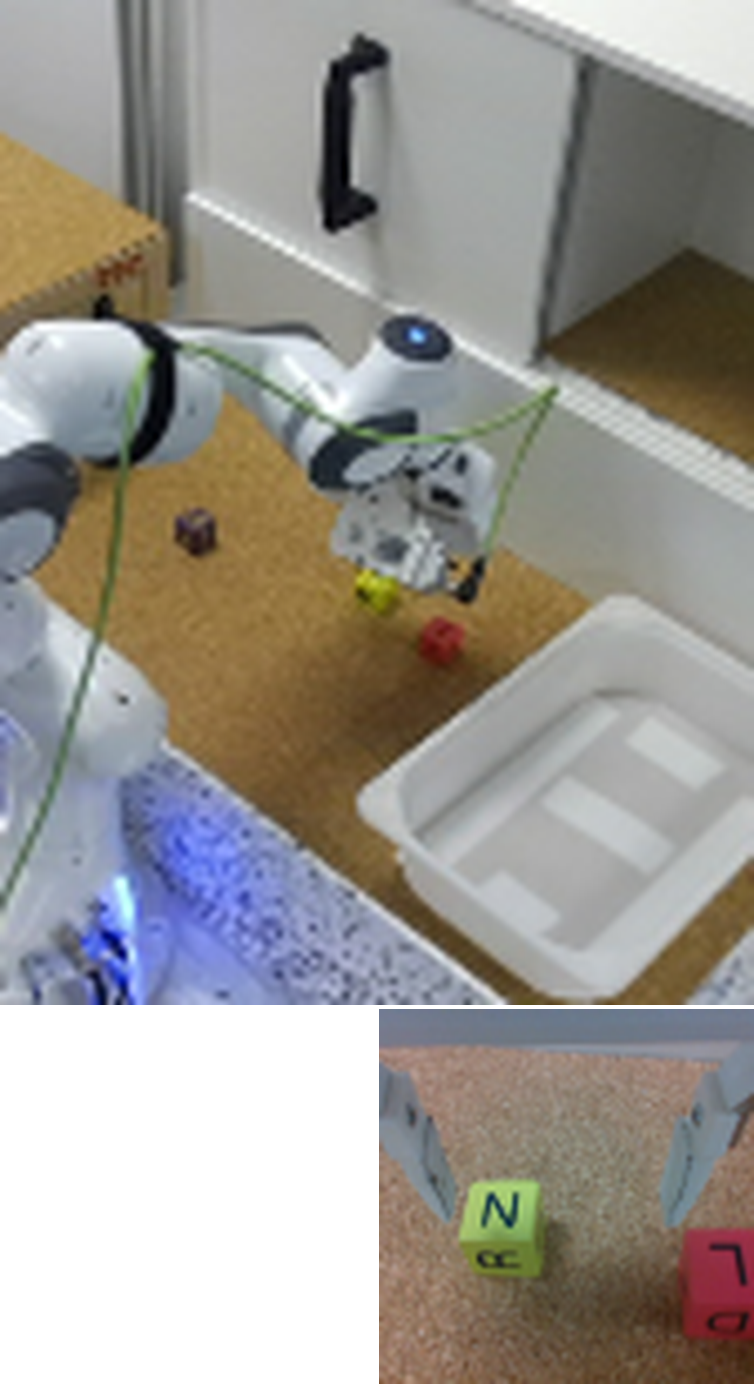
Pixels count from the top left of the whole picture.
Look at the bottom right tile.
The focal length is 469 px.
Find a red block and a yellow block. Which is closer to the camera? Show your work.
Red block: pixel (720, 1283), depth: about 19.5 cm
Yellow block: pixel (505, 1230), depth: about 21.7 cm
Comparison: 19.5 < 21.7
Answer: red block
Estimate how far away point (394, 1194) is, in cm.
28.2
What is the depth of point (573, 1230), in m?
0.26
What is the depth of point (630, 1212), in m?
0.26
